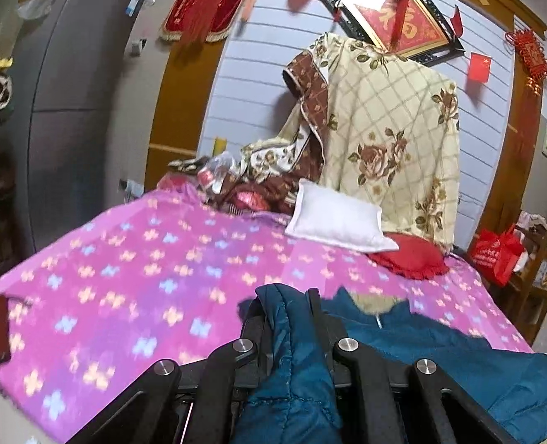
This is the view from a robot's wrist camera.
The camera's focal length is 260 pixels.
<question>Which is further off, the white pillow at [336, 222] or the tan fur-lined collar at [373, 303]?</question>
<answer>The white pillow is more distant.</answer>
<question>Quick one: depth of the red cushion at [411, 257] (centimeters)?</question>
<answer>Somewhere near 84.8 centimeters.</answer>
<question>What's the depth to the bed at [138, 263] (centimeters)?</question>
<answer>Roughly 52.0 centimeters.</answer>
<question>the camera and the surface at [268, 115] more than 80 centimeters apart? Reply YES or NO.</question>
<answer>YES</answer>
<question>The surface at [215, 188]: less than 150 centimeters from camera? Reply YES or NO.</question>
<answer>YES</answer>
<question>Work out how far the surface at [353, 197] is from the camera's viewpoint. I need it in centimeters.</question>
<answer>It's 112.0 centimeters away.</answer>
